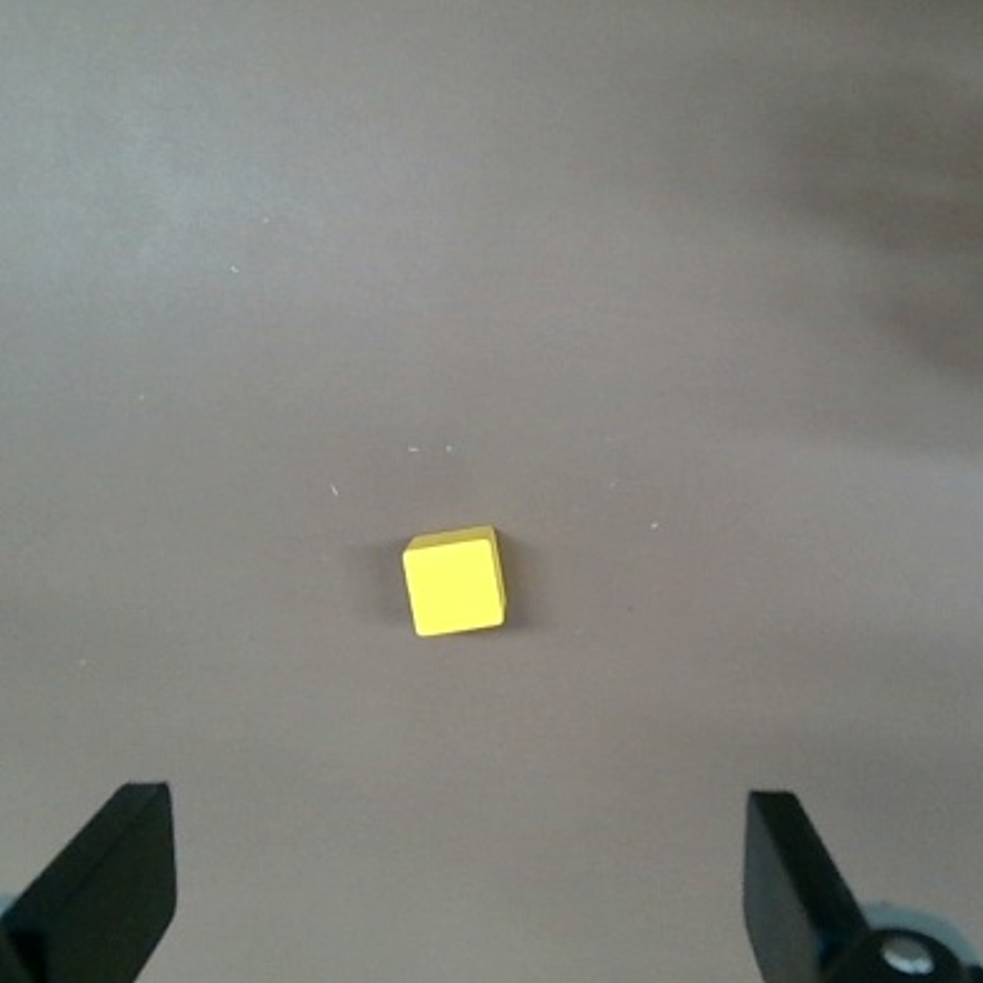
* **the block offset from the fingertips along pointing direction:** 38 cm
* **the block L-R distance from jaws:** 3 cm to the left
